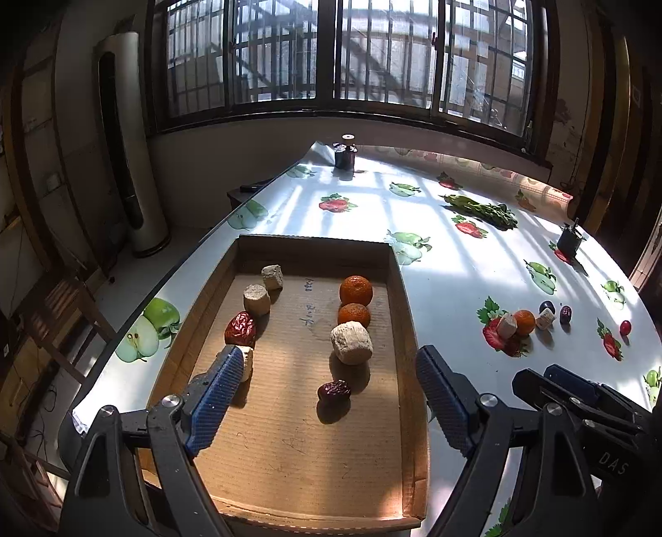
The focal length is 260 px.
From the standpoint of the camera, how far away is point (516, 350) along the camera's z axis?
23.0 centimetres

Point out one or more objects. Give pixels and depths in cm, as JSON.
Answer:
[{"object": "cardboard tray", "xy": [408, 331], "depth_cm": 22.0}]

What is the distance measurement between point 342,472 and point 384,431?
4.8cm

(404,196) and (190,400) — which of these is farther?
(404,196)

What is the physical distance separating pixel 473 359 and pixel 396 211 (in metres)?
0.321

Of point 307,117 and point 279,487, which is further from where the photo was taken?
point 307,117

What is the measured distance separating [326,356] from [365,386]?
4.6 centimetres

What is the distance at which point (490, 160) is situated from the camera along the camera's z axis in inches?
42.03

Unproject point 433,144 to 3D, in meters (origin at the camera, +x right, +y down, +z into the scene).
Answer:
(0.538, -0.695, 1.114)

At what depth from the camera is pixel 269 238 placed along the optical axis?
1.036 feet

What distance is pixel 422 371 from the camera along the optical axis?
103mm

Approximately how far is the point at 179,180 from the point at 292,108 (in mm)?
961

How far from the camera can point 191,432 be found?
2.38 inches

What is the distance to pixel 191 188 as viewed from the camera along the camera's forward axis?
61.30 inches

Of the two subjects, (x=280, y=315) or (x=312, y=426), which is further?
(x=280, y=315)

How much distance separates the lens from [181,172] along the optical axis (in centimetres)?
147.7

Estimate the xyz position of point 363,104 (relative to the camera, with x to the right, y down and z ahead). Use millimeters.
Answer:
(190, -973, 1176)

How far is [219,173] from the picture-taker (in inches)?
57.33
